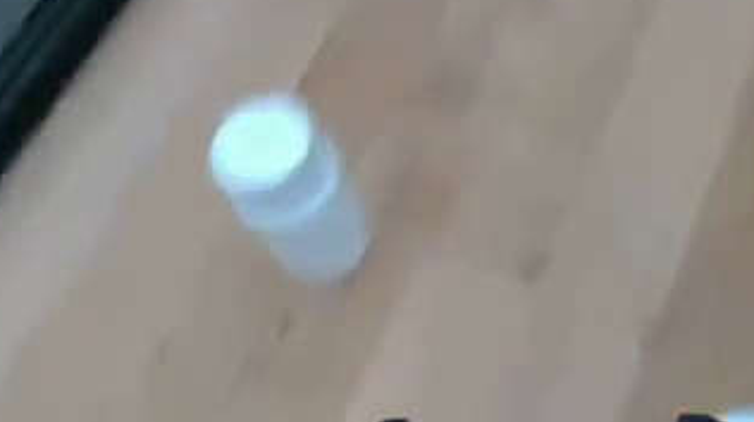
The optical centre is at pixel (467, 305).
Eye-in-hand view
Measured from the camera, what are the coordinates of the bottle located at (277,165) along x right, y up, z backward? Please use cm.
-6.1, 4.5, -25.0

